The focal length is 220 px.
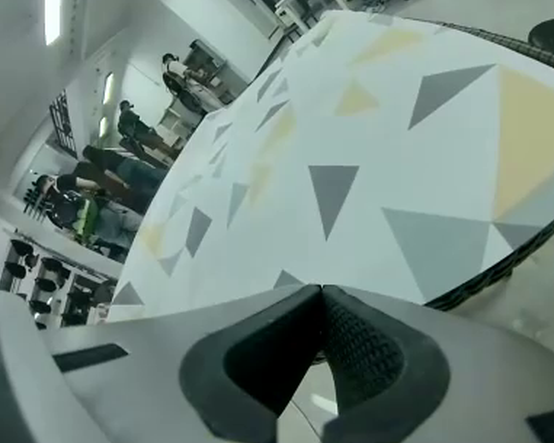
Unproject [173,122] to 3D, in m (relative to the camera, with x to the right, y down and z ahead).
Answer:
(-2.562, -2.254, 4.841)

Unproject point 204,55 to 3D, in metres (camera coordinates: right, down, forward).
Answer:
(-1.485, -2.954, 3.351)

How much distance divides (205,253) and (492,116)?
1.015 ft

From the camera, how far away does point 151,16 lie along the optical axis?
278.1 cm

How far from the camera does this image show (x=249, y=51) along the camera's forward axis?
365.9 cm

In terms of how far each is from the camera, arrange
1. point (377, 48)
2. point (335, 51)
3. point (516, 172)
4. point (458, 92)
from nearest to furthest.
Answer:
point (516, 172) → point (458, 92) → point (377, 48) → point (335, 51)

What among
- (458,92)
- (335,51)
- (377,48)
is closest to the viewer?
(458,92)

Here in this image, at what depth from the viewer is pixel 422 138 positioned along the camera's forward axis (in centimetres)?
11.5

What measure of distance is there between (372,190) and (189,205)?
1.174 ft

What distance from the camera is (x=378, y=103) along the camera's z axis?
15.5cm

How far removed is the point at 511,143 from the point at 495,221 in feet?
0.155

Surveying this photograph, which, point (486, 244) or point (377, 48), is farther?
point (377, 48)

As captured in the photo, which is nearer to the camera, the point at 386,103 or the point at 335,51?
the point at 386,103

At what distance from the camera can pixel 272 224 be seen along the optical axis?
0.666ft

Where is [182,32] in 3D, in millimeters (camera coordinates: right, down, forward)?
(-1904, -3274, 3043)

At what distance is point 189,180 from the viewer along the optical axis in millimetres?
489

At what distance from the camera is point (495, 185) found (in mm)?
75

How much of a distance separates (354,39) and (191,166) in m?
0.453

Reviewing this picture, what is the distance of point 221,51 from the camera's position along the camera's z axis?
3.317 m

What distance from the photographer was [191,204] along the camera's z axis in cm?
40.9

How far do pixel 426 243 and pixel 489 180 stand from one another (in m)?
0.047

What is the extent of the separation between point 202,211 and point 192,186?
0.131m

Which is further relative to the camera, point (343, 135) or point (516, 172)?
point (343, 135)
